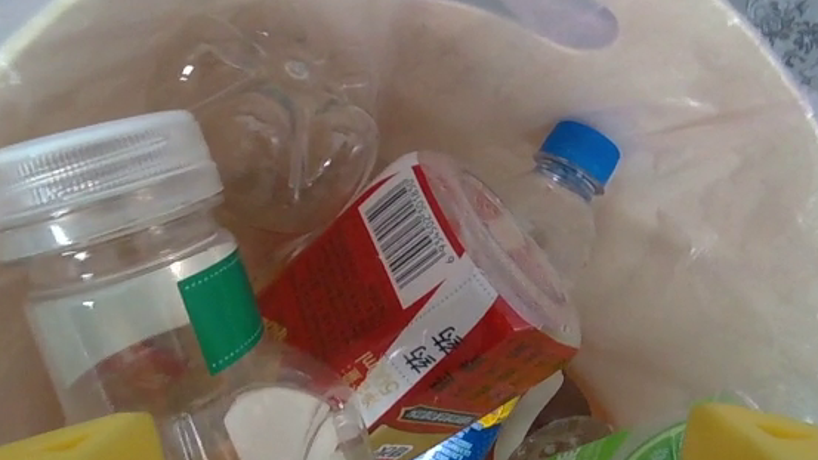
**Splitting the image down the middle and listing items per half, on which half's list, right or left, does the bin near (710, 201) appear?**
right

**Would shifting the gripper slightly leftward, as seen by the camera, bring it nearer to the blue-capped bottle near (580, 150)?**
no

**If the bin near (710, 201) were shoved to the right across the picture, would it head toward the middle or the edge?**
the edge

